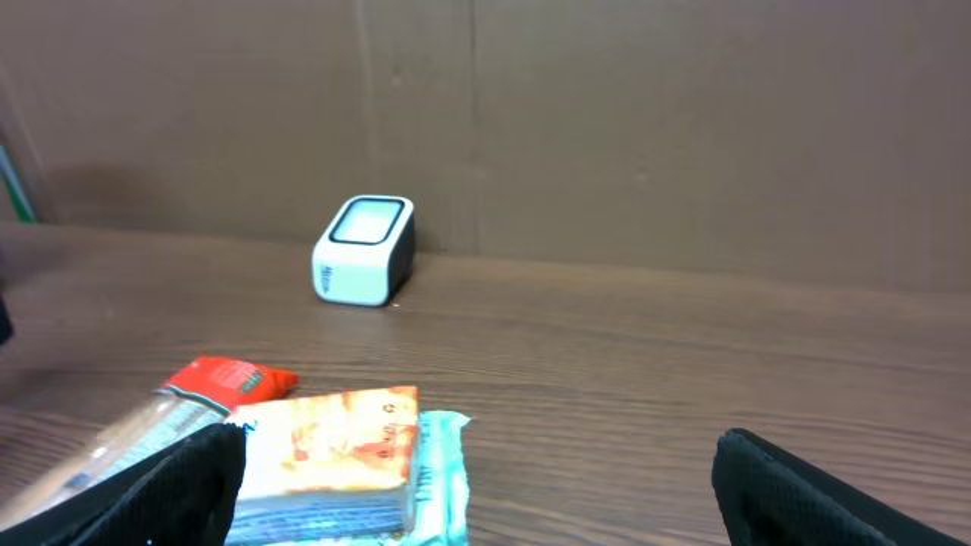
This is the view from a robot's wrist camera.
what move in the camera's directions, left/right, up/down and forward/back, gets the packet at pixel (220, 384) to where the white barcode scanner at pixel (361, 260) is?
right 6.8 centimeters, up 9.6 centimeters, forward 15.4 centimeters

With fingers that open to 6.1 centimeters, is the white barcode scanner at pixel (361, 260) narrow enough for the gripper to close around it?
no

